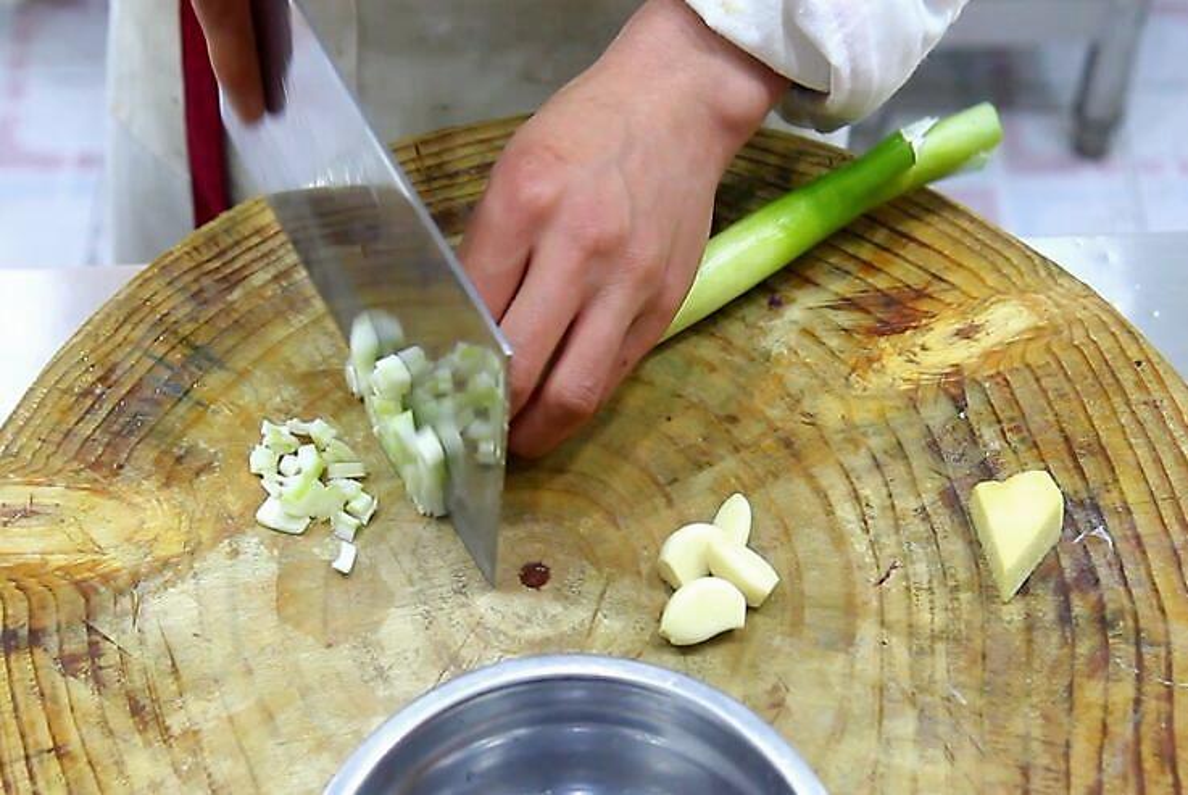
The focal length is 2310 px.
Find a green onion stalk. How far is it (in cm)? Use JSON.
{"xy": [832, 207], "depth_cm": 99.0}
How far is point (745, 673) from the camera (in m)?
0.869
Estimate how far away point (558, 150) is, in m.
0.879
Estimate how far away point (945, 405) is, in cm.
94.4
